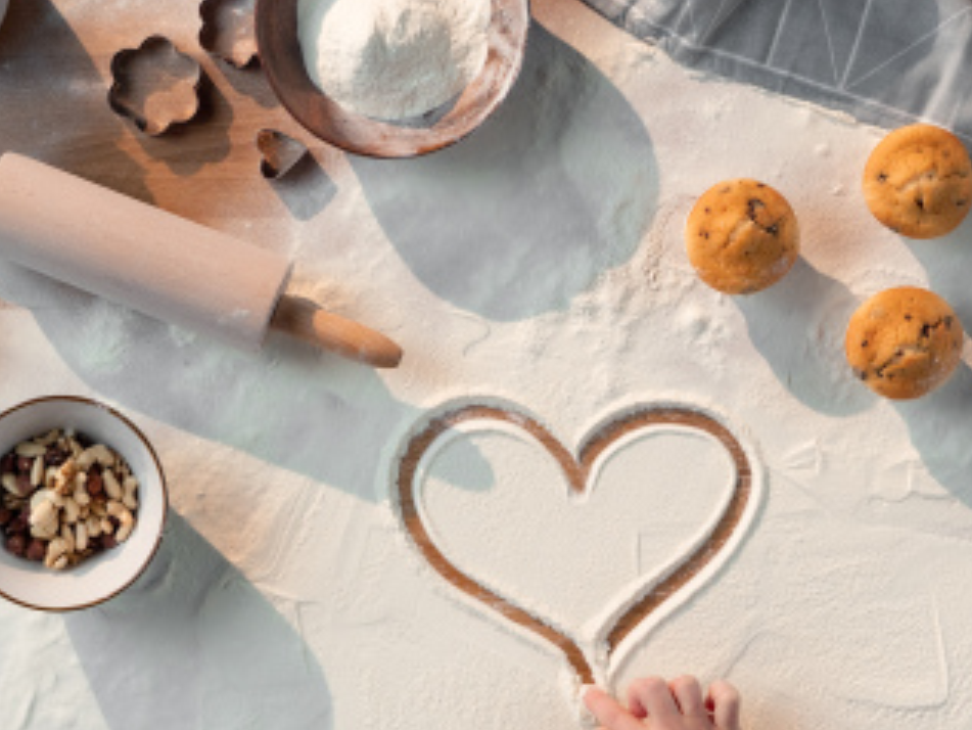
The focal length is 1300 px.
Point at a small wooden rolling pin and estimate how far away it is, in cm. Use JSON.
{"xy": [130, 249], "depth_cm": 74.2}
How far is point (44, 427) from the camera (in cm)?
76.5
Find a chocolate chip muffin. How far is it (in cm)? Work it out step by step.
Position in the image: (743, 237)
Edge pixels: (740, 179), (743, 292)
Span in pixels = √((743 - 740)² + (292 - 179)²) = 113 px
Real span ≈ 6.6 cm
Distance from the camera = focal length × real span / span in pixels = 1300 × 6.6 / 113 = 75.9 cm
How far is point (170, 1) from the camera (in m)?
0.806
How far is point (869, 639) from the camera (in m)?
0.795
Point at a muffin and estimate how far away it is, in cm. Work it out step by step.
Position in the image: (903, 341)
Edge pixels: (847, 354), (961, 329)
Span in pixels = √((961 - 847)² + (354 - 329)²) = 117 px
Real span ≈ 6.7 cm
Distance from the camera = focal length × real span / span in pixels = 1300 × 6.7 / 117 = 74.4 cm
